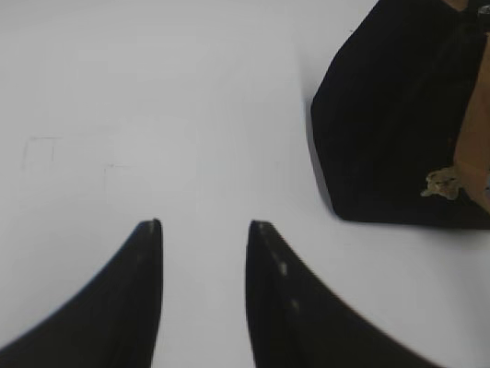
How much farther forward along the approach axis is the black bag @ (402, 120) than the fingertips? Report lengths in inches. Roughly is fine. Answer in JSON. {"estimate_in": 9}
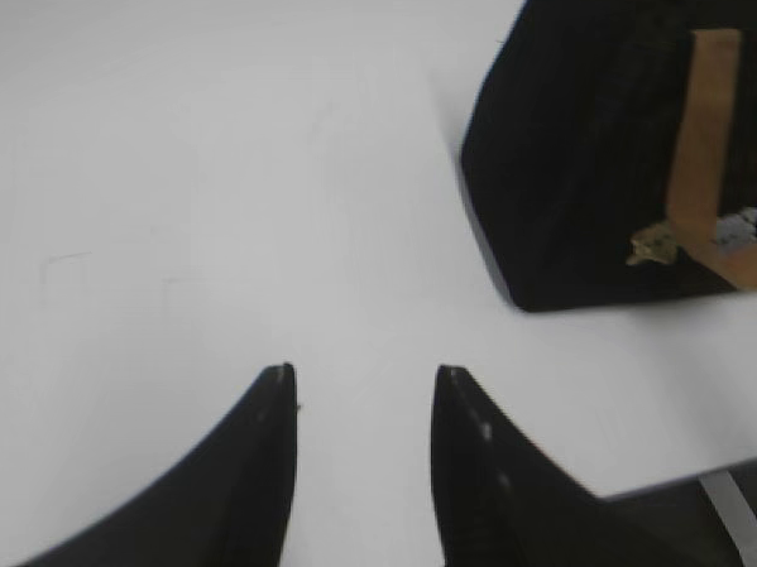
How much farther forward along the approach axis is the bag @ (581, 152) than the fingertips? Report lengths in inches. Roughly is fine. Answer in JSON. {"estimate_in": 9}
